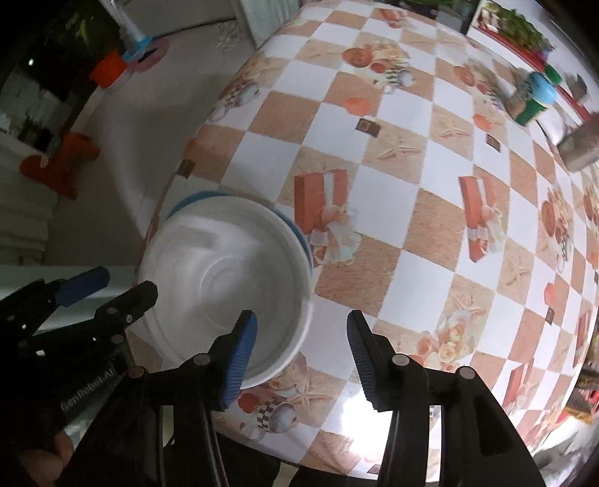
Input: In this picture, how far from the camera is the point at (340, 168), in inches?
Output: ~8.2in.
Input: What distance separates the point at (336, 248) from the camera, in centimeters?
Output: ~20.4cm.
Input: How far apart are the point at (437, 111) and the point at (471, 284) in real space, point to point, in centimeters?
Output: ~20.4cm.
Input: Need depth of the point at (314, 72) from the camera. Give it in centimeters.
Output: ~22.0cm.
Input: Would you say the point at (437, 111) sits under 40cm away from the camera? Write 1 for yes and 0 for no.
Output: 1
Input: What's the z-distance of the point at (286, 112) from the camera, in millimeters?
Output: ~218mm.
